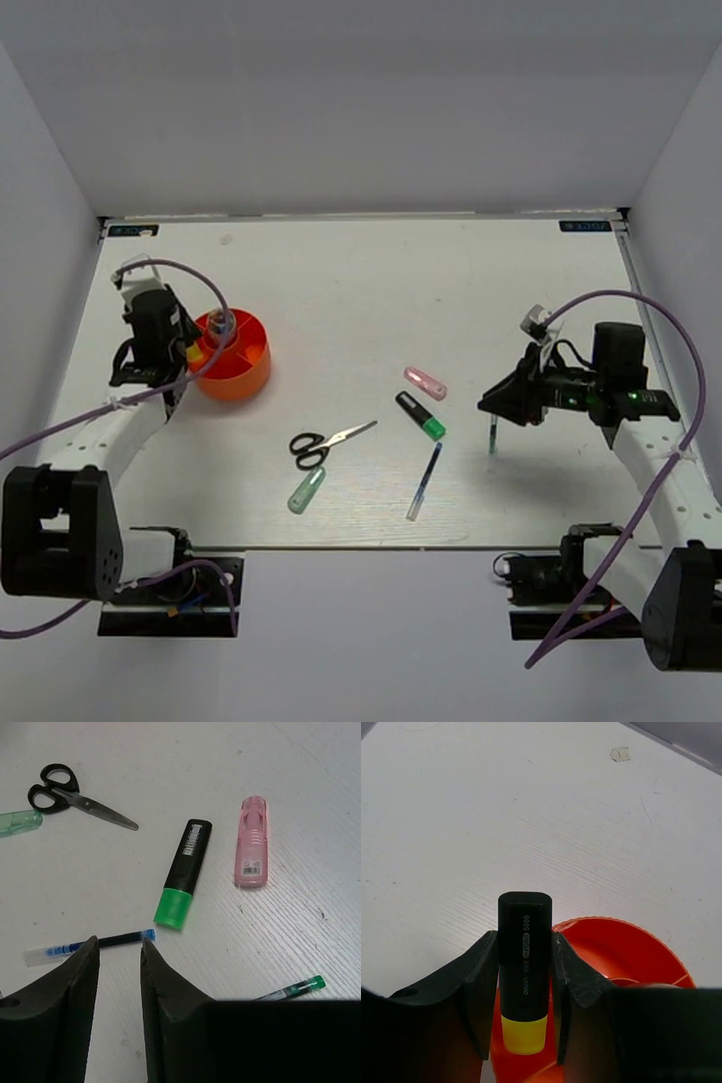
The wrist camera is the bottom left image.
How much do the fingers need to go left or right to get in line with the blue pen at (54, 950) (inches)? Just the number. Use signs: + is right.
-2.9
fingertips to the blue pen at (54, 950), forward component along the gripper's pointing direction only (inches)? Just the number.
3.6
